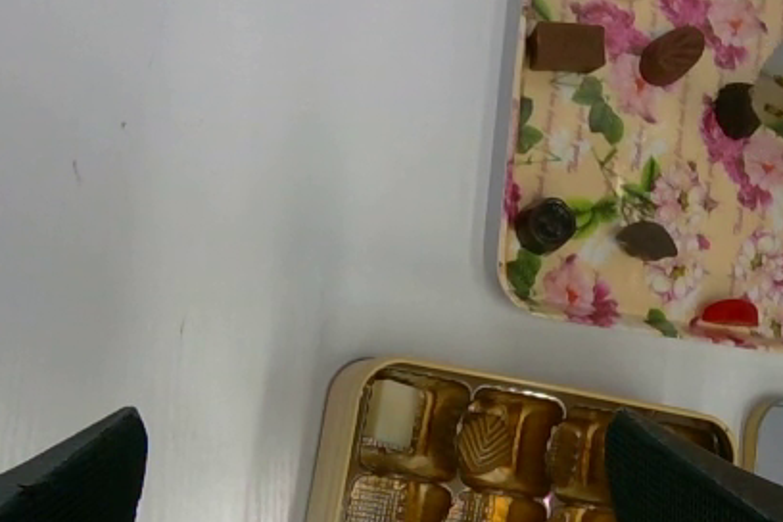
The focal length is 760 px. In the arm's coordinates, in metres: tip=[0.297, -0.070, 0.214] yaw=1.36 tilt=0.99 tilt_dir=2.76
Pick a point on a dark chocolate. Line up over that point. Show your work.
Dark chocolate: at (545, 223)
Where the gripper would land: (268, 419)
Error right in the picture ≈ 0.127 m
Error up in the picture ≈ 0.094 m
Picture right, in the arm's axes = (cos(yaw), sin(yaw)) = (cos(1.36), sin(1.36)) = (0.209, 0.978)
Picture up, in the arm's axes = (-sin(yaw), cos(yaw)) = (-0.978, 0.209)
Move = error right × picture right + error up × picture up = 0.127 × (0.209, 0.978) + 0.094 × (-0.978, 0.209) = (-0.065, 0.144) m
New position = tip + move = (0.297, -0.070) + (-0.065, 0.144) = (0.232, 0.074) m
Distance to move = √((-0.065)² + 0.144²) = 0.158 m
Lined up before the move (within 0.02 m)? 0.158 ≥ 0.02, so no
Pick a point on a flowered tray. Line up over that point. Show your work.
Flowered tray: at (762, 221)
Where the gripper would land: (268, 419)
Error right in the picture ≈ 0.265 m
Error up in the picture ≈ 0.107 m
Picture right, in the arm's axes = (cos(yaw), sin(yaw)) = (cos(1.36), sin(1.36)) = (0.209, 0.978)
Picture up, in the arm's axes = (-sin(yaw), cos(yaw)) = (-0.978, 0.209)
Move = error right × picture right + error up × picture up = 0.265 × (0.209, 0.978) + 0.107 × (-0.978, 0.209) = (-0.049, 0.282) m
New position = tip + move = (0.297, -0.070) + (-0.049, 0.282) = (0.248, 0.212) m
Distance to move = √((-0.049)² + 0.282²) = 0.286 m
Lined up before the move (within 0.02 m)? 0.286 ≥ 0.02, so no
